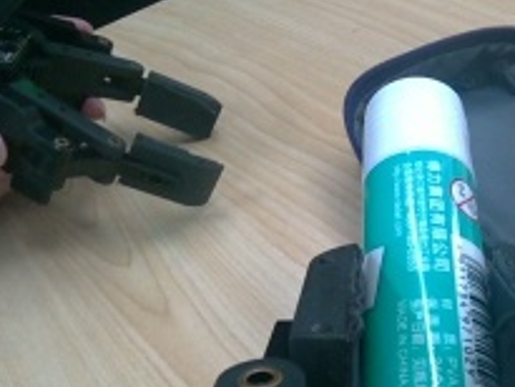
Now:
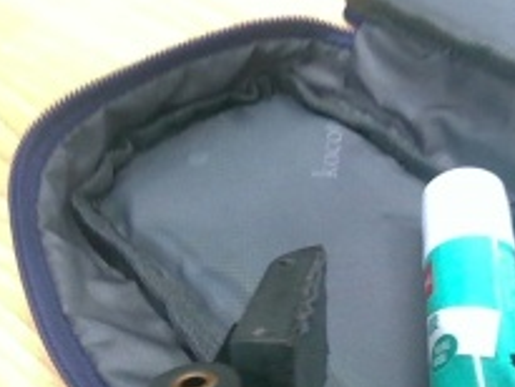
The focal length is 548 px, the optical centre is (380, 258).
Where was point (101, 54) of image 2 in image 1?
[345, 56]
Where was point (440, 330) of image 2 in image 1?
moved
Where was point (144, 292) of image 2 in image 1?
hidden
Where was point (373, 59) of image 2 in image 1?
out of view
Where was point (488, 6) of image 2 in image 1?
out of view
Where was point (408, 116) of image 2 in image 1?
out of view
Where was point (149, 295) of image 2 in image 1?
hidden
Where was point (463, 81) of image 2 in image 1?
out of view
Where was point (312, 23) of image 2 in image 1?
out of view
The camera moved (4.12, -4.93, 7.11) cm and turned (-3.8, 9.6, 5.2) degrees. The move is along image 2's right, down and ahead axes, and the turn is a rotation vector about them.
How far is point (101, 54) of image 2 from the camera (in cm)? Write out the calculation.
In image 1: (345, 56)
Lens distortion: small
With the camera's turn undone = (345, 56) rotated by (3.8, -9.6, -5.2) degrees = (228, 16)
Parallax in x = 228 - 101 = 127 px
Pixels from centre = 228 - 380 = -152 px
Depth = (focal length × move right - pixels from centre × move ahead) / parallax = (548 × 4.12 - (-152) × 7.11) / 127 = (2257.76 - (-1080.72)) / 127 = 3338.48 / 127 = 26.3 cm
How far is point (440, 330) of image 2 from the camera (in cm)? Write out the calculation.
In image 1: it moved, so can't triangulate
Depth by eye ≈ 13.1 cm
